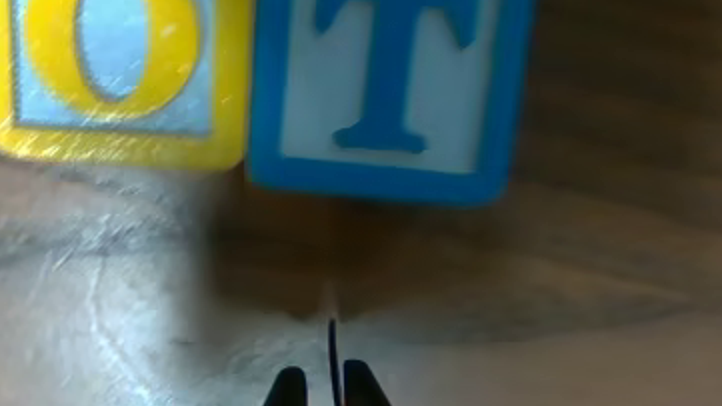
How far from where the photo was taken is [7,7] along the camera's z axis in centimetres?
6.8

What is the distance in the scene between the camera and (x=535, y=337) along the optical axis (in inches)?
4.55

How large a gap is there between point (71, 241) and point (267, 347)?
3.8 cm

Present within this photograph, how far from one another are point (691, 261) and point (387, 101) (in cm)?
7.0

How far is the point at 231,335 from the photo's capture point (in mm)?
111

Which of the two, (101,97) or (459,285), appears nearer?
(101,97)

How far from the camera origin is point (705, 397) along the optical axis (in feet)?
0.40

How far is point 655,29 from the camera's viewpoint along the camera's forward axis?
0.10 meters

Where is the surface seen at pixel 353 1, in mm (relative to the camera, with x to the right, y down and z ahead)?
(-1, -22, 71)

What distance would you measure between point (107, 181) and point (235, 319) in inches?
1.24

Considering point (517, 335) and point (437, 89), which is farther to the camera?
point (517, 335)

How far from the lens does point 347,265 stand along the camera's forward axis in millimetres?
110

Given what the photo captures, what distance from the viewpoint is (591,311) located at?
0.12 metres

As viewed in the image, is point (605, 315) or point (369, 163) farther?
point (605, 315)

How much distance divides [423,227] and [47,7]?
0.07m

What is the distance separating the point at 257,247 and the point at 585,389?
0.06m

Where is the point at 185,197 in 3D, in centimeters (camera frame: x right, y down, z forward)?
(-2.9, -0.1, 10.5)

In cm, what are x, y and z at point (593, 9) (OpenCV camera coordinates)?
(3.6, -3.0, 10.3)

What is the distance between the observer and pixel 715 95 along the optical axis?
0.11 m

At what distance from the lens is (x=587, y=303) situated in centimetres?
11.5
